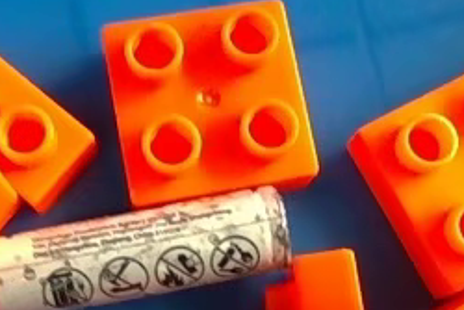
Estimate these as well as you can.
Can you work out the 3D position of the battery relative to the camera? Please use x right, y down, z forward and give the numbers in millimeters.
(6, -3, 110)

